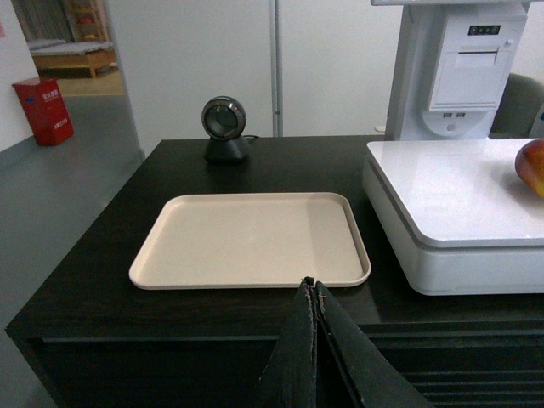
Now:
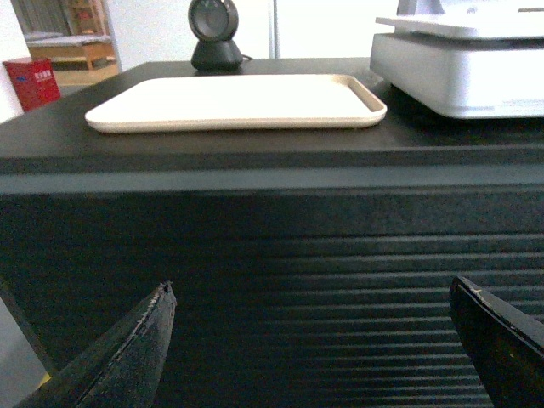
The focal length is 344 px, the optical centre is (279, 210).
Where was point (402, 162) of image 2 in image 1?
[379, 333]
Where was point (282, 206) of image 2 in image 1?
hidden
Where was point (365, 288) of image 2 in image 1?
out of view
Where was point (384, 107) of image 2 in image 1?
[369, 267]
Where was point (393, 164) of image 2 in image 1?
[373, 333]
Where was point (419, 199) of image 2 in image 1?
[393, 355]
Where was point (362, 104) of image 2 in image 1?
[353, 241]
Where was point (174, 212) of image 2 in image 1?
[202, 361]
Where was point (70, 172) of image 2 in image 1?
[121, 334]
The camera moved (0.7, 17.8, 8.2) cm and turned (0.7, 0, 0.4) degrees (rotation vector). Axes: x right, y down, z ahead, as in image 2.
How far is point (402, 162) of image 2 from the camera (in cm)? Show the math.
Same point in image 1: (379, 333)
Lens distortion: small
Corrected for the turn = (379, 333) rotated by (-0.7, 0, -0.4) degrees = (380, 337)
Shift in y = 337 − 162 = 175 px
Pixels from centre = 337 − 210 = 127 px
Depth = (focal length × move down − pixels from centre × move ahead) / shift = (344 × 17.8 − 127 × 8.2) / 175 = (6123.2 − 1041.4) / 175 = 5081.8 / 175 = 29.0 cm
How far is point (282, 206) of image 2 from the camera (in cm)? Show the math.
Same point in image 1: hidden, so can't triangulate
Depth ≈ 30.3 cm
